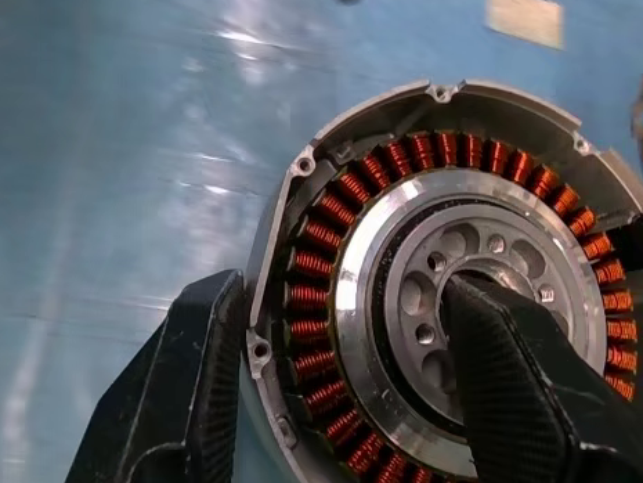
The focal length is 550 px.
distance camera the point at (x=313, y=101) Answer: 5.9 inches
Depth reading at the point at (x=411, y=421)? Answer: 3.9 inches
Please report the distance between the lens and the point at (x=24, y=320). Answer: 4.6 inches
distance from the point at (x=278, y=46) to the point at (x=563, y=230)? Answer: 3.5 inches
What distance separates the point at (x=205, y=480) from the camera? Answer: 2.4 inches
i need the depth for the point at (x=278, y=46) Answer: 5.9 inches
